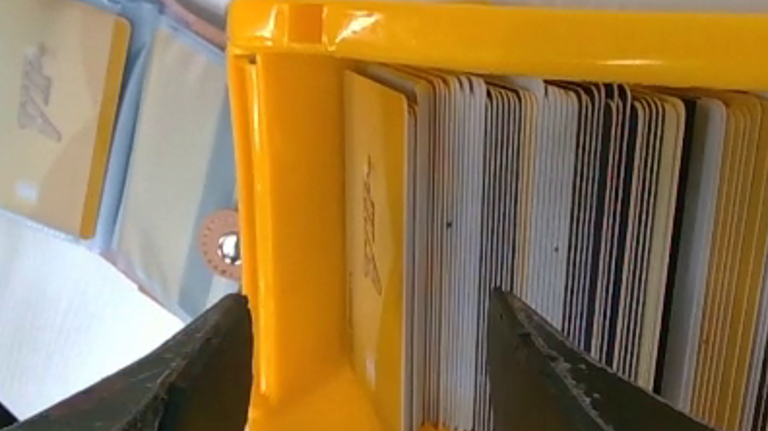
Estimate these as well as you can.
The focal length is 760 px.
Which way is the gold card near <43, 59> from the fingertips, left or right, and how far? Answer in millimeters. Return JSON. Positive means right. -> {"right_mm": -109}
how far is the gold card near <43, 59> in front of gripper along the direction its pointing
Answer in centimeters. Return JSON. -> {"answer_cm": 11.6}
